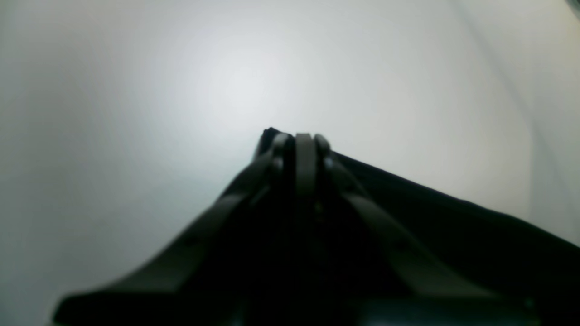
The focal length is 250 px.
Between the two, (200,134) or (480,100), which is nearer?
(200,134)

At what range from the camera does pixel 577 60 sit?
0.32 meters

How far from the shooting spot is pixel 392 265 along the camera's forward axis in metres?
0.06

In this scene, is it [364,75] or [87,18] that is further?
[364,75]

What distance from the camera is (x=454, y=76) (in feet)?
0.77

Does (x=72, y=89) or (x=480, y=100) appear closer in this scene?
(x=72, y=89)

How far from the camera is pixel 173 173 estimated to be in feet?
0.48

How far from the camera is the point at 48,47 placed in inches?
5.40

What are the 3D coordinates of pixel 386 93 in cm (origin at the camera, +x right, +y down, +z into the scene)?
(7.7, -6.0, 20.6)

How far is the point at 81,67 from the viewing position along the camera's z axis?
14.1 cm

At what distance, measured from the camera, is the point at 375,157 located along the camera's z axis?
192 millimetres

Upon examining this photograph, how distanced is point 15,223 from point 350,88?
0.720 ft

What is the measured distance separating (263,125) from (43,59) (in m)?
0.13

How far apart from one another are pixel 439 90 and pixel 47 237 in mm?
300

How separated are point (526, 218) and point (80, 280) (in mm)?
354

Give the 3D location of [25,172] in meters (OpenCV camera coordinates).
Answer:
(-0.140, 0.004, 0.125)

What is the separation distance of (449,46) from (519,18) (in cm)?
14.0

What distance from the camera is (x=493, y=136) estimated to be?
23.9 centimetres

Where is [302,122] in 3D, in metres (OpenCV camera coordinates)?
(0.005, -0.031, 0.178)

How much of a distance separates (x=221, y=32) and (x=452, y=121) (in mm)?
211

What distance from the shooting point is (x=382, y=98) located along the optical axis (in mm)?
204
